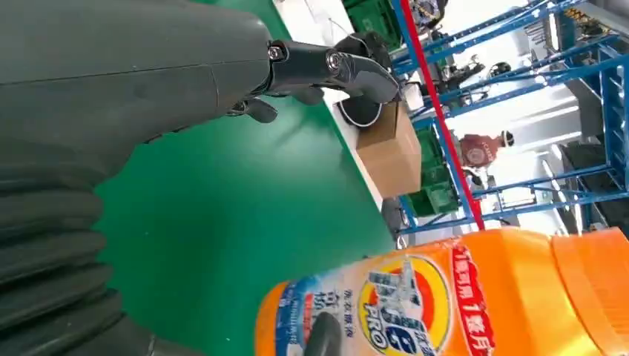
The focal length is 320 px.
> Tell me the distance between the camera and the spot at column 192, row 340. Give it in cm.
35.5 centimetres.
